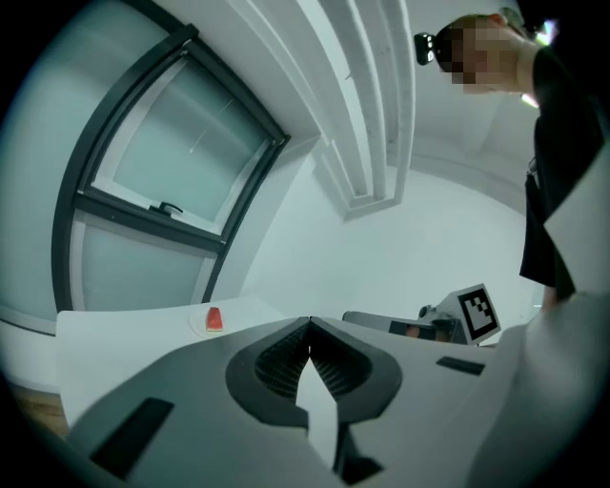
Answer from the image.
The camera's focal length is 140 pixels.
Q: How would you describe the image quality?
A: It has strong fisheye distortion, with dark corners and a cool, greenish tint.
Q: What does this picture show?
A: A wide-angle view past a gripper's jaws shows a white table with a small red item on it, a window, and a person with a blurred face at the upper right.
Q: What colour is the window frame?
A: Dark grey.
Q: closest to cam between point [201, 172] and point [386, 253]?
A: point [201, 172]
Q: depth of the watermelon slice at pixel [214, 319]
Give it in inches.
A: Roughly 14.6 inches.
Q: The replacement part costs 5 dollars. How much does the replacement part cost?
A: 5 dollars.
